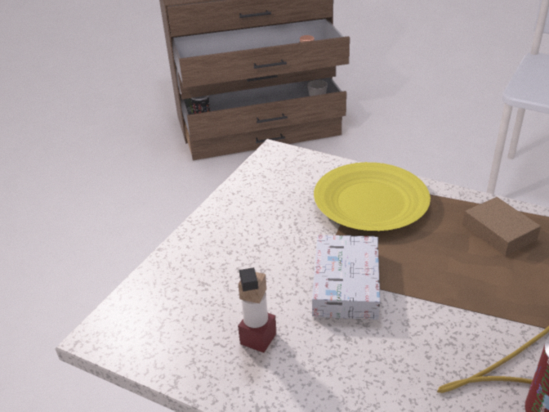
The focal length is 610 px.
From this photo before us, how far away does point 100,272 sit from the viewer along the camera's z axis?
206.3 cm

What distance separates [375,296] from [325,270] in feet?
0.29

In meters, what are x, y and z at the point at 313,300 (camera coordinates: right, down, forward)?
(0.055, 0.134, 0.867)

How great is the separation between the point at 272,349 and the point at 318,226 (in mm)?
278

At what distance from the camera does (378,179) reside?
114.6cm

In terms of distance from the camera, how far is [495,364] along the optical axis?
31.35 inches

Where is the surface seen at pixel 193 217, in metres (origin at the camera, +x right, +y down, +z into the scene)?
(-0.143, 0.021, 1.092)

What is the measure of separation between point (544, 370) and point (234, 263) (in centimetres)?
49.4

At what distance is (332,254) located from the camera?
36.97 inches

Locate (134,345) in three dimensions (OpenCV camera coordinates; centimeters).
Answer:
(-19.5, 19.5, 86.6)

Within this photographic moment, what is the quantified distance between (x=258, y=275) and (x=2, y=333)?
1.36 m

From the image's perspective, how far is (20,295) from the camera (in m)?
2.00

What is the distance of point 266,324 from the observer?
2.737 feet

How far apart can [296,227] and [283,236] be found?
1.27 inches

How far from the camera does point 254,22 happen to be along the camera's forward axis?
2447 millimetres

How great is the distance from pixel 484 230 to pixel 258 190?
0.41 metres

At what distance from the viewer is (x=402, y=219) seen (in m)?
1.04

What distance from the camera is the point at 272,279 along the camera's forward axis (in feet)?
3.14
